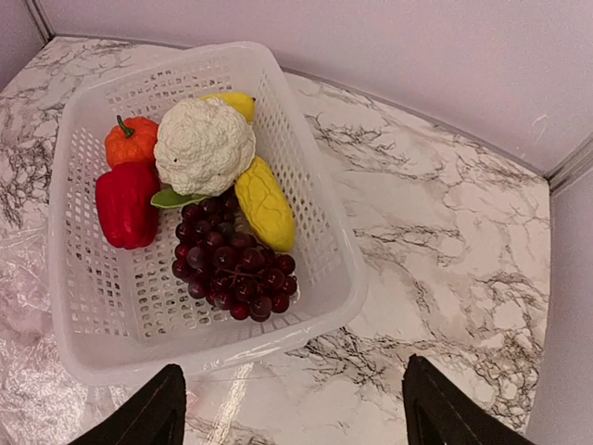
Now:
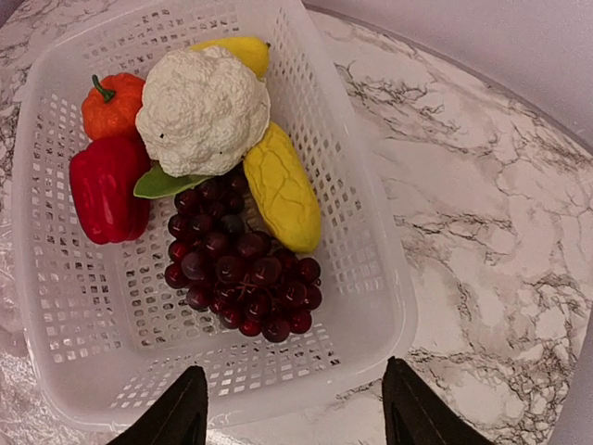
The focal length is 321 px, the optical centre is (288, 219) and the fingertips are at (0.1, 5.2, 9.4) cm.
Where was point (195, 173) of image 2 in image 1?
[198, 192]
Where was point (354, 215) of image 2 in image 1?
[321, 227]
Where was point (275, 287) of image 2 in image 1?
[260, 276]
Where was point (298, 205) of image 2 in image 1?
[277, 212]
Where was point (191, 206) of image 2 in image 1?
[194, 216]
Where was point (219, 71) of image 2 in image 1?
[219, 114]
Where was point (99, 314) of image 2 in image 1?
[111, 307]
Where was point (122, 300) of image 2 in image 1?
[131, 299]
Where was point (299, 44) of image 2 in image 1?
[277, 97]
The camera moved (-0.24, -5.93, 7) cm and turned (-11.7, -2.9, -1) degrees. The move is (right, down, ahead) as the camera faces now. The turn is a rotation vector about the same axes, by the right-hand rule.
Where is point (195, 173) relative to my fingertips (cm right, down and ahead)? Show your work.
Same point in image 1: (198, 192)
Lens distortion: small
Corrected for the turn = (198, 192) rotated by (11.7, 2.9, 1) degrees = (213, 123)
Disparity in y = 123 - 173 = -50 px
Pixels from centre = 123 - 219 = -96 px
Depth = (focal length * move down - pixels from centre * move ahead) / disparity = (321 * (-5.93) - (-96) * 7) / (-50) = (-1903.53 - (-672)) / (-50) = -1231.53 / (-50) = 24.6 cm
Right of the camera ~ -7.4 cm
Down from the camera ~ -3.7 cm
Offset = (right, down, depth) - fingertips = (-7.4, -3.7, 24.6) - (0.1, 5.2, 9.4) = (-7.5, -8.9, 15.2) cm
Between the fingers? no
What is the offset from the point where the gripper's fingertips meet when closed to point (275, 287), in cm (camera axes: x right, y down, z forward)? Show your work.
Same point in image 1: (260, 276)
Lens distortion: small
Corrected for the turn = (260, 276) rotated by (11.7, 2.9, 1) degrees = (276, 209)
Disparity in y = 209 - 287 = -78 px
Pixels from centre = 209 - 219 = -10 px
Depth = (focal length * move down - pixels from centre * move ahead) / disparity = (321 * (-5.93) - (-10) * 7) / (-78) = (-1903.53 - (-70)) / (-78) = -1833.53 / (-78) = 23.5 cm
Right of the camera = (x - centre x) * depth / focal length = (275 - 288) * 23.5 / 321 = -1.0 cm
Down from the camera = (y - centre y) * depth / focal length = (287 - 219) * 23.5 / 321 = 5.0 cm
Offset = (right, down, depth) - fingertips = (-1.0, 5.0, 23.5) - (0.1, 5.2, 9.4) = (-1.1, -0.2, 14.1) cm
Between the fingers? no
